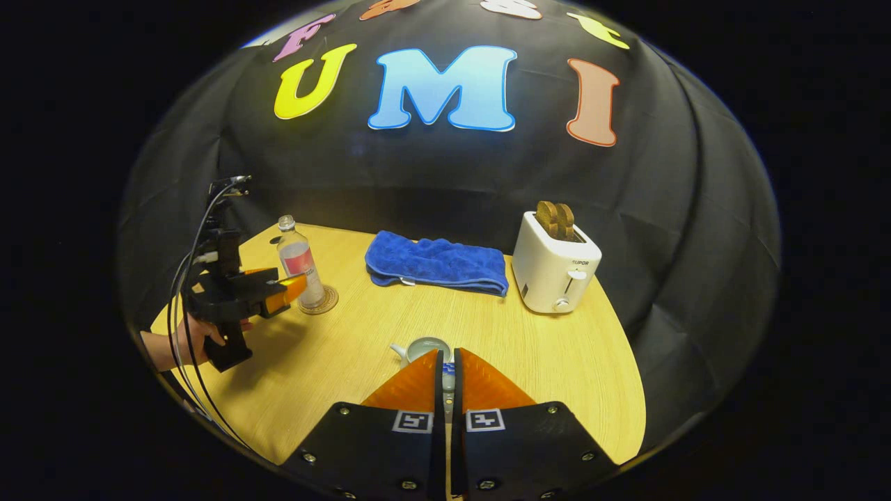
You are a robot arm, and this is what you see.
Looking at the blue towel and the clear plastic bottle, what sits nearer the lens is the clear plastic bottle.
